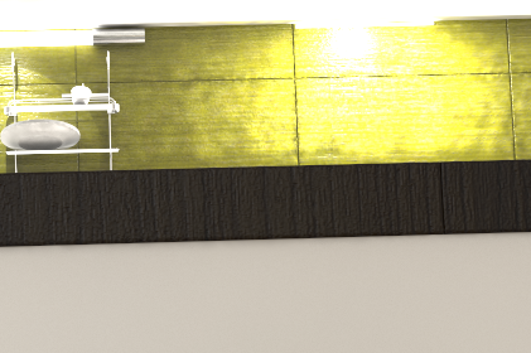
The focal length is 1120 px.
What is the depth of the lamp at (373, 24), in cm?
268.9
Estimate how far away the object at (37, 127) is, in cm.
255.4
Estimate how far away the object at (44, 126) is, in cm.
255.5
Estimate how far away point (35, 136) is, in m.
2.527
